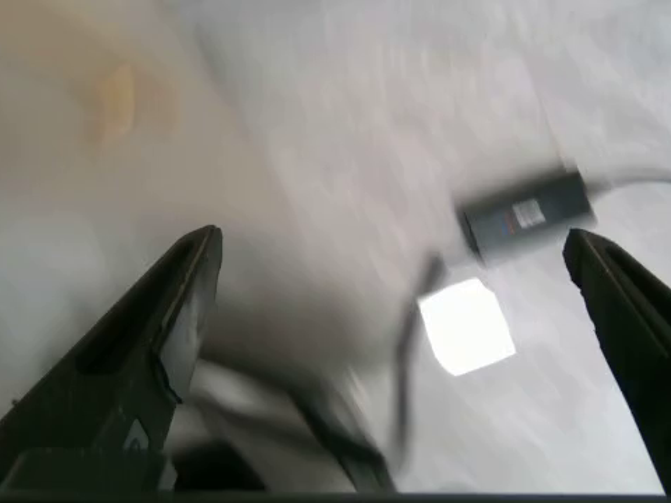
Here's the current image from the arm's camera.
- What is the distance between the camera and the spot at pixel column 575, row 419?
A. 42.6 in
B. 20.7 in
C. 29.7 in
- C
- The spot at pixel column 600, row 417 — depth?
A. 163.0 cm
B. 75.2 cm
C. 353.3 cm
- B
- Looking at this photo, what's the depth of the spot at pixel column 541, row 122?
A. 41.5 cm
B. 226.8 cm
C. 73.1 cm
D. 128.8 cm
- C
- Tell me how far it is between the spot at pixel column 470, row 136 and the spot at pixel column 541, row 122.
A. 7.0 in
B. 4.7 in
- B
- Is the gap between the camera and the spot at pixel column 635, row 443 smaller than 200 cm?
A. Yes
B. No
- A
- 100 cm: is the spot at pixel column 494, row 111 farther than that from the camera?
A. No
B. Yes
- A
